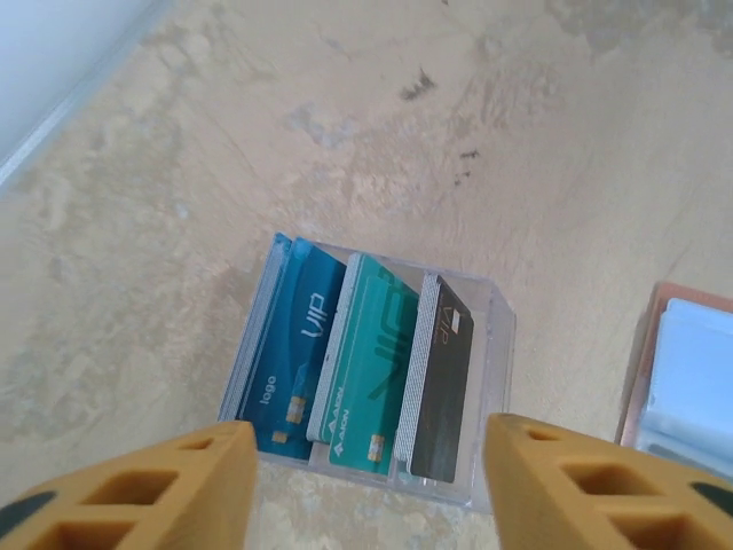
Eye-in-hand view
The teal-green credit card @ [378, 340] is located 11.5 centimeters from the end effector's fingertips.
